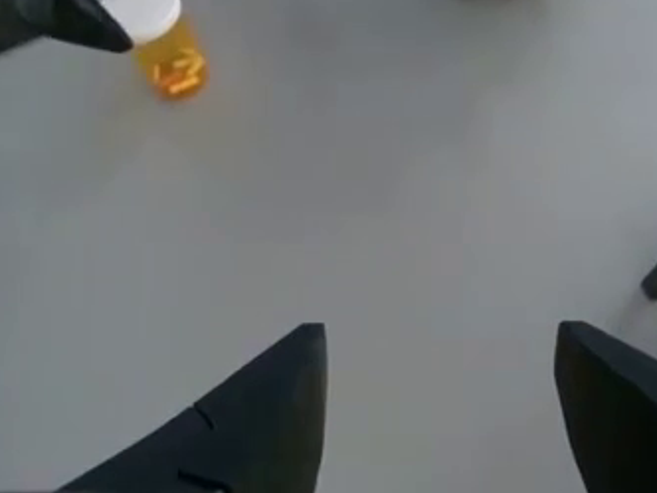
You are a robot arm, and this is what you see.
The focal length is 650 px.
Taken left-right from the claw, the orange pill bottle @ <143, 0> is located 15 centimetres to the left.
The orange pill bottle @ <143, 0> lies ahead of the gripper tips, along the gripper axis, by 29 centimetres.
